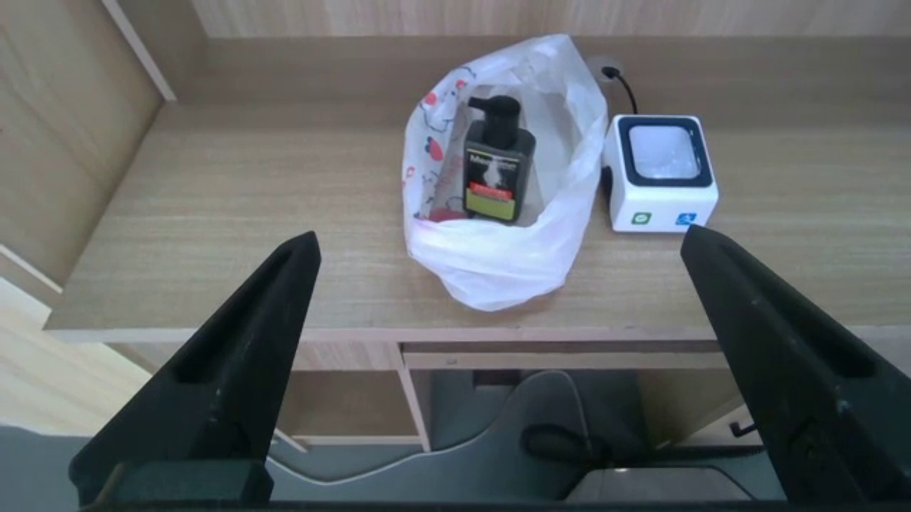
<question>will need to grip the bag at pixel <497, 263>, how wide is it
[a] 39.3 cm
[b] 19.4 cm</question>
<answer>b</answer>
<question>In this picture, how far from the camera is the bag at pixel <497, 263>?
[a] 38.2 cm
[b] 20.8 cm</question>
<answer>a</answer>
